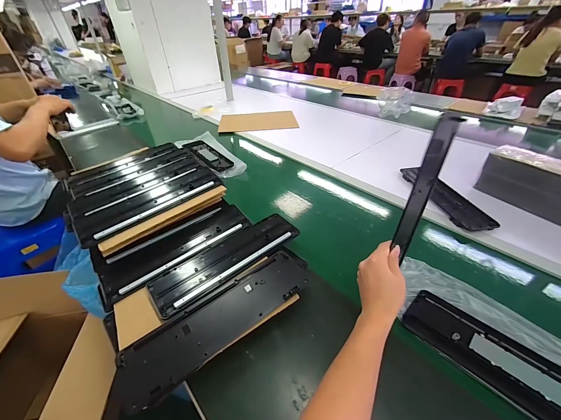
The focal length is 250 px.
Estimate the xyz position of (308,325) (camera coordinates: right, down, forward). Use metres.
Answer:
(0.056, 0.235, 0.501)

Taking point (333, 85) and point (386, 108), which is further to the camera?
point (333, 85)

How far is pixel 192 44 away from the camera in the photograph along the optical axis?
7.227ft

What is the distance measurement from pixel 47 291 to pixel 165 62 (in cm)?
191.2

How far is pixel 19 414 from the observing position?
2.926 feet

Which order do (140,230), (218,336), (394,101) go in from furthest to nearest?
(394,101), (140,230), (218,336)

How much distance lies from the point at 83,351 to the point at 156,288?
0.484 m

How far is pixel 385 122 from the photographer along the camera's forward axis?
4.984ft

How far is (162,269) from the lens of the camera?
0.557m

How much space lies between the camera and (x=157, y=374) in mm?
391

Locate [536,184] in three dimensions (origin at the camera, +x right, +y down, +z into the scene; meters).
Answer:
(0.811, -0.080, 0.779)

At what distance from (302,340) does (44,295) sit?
104.1cm

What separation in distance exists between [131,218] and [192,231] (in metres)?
0.145

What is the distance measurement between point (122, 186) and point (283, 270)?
0.548 m

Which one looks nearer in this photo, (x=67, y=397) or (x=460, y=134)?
(x=67, y=397)

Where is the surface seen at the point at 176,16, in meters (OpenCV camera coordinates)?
(-0.851, -1.592, 2.020)

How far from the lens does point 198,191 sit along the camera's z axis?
67.0 cm

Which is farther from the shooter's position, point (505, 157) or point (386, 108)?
point (386, 108)

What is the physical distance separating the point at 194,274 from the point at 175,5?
2391 mm

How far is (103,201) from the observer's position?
0.665 m

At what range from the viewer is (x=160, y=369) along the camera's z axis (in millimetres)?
396

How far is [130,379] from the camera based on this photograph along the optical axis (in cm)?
40.1

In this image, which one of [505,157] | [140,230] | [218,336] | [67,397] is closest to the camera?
[218,336]
